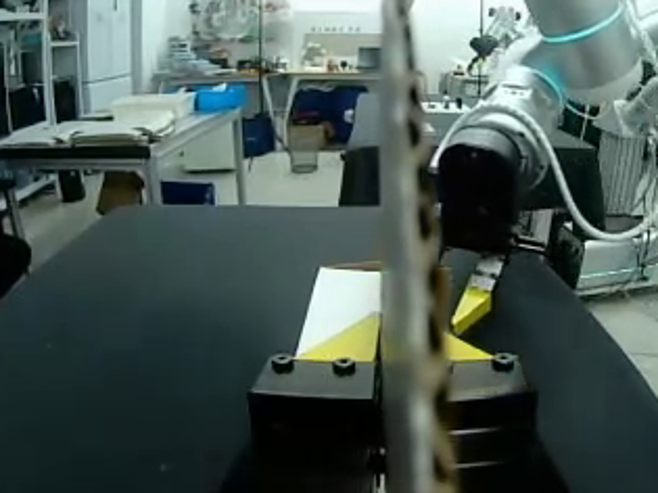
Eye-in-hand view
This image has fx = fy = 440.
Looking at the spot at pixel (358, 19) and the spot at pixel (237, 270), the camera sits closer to the spot at pixel (237, 270).
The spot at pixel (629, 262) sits 5.0 feet from the camera.
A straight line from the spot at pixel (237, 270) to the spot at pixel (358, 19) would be 14.4 feet long.
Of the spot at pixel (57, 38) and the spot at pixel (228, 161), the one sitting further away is the spot at pixel (228, 161).
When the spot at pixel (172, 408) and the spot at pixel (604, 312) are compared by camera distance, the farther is the spot at pixel (604, 312).
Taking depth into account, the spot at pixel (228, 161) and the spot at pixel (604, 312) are 10.4 feet apart.
